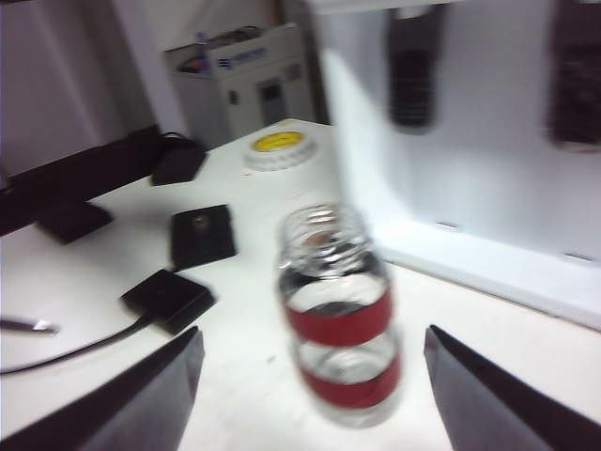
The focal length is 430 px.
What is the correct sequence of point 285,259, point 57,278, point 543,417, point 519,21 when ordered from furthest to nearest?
point 57,278, point 519,21, point 285,259, point 543,417

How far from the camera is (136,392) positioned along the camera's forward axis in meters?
0.074

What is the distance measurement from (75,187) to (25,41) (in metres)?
1.163

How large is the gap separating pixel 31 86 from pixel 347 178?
11.584 feet

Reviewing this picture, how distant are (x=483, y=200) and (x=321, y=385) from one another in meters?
0.192

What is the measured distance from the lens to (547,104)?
0.240 m

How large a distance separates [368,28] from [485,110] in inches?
3.87

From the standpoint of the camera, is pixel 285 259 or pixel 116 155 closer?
pixel 285 259

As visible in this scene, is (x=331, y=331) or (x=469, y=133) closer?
(x=331, y=331)

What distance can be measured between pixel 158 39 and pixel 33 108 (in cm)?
185.0

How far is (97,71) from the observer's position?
3319 millimetres

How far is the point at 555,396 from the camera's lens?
246mm

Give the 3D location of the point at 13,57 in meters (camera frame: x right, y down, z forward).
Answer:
(-2.030, -1.159, 2.962)

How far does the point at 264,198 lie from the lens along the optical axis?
1.779ft

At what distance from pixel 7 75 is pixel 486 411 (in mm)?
3748

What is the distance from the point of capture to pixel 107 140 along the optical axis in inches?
138.57

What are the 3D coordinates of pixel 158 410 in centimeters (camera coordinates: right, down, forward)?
(-2.8, 3.5, 8.1)

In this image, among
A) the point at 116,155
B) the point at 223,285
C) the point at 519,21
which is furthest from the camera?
the point at 116,155

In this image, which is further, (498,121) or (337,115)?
(337,115)

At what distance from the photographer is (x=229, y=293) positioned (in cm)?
38.7

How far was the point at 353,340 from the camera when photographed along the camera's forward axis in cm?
21.2

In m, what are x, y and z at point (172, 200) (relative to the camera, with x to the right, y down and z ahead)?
(-0.185, -0.033, 0.593)

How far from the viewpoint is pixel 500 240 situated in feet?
1.103
